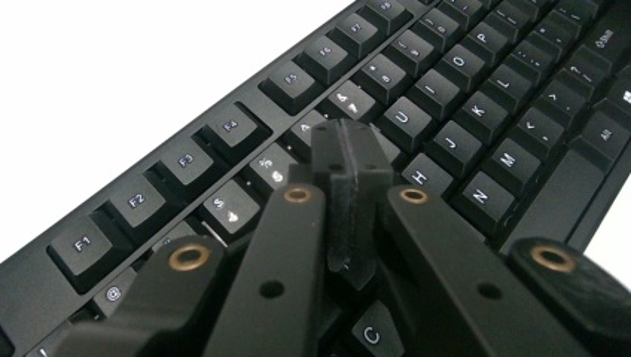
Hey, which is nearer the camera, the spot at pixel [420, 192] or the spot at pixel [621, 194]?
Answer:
The spot at pixel [420, 192], I think.
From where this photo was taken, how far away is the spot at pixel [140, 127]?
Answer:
I'd say 13.3cm.
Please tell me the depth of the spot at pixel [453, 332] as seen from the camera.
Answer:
The depth is 5.1cm.
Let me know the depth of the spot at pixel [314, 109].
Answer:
It's about 11.8cm away.
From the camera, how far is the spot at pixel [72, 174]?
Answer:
Approximately 12.3cm.
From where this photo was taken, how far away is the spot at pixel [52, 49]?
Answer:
About 14.8cm from the camera.
